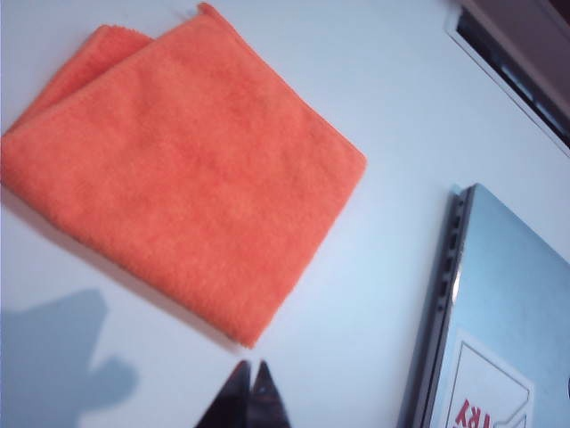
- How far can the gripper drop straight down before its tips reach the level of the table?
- About 12.1 cm.
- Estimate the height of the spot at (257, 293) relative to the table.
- About 1.6 cm.
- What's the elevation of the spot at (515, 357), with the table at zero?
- About 2.1 cm.
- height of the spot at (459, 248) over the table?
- About 1.9 cm.
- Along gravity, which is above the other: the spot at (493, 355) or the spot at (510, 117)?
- The spot at (493, 355).
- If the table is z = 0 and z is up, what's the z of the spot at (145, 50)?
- About 1.5 cm.
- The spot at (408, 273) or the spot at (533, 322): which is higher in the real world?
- The spot at (533, 322).
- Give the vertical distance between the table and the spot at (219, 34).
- About 1.6 cm.
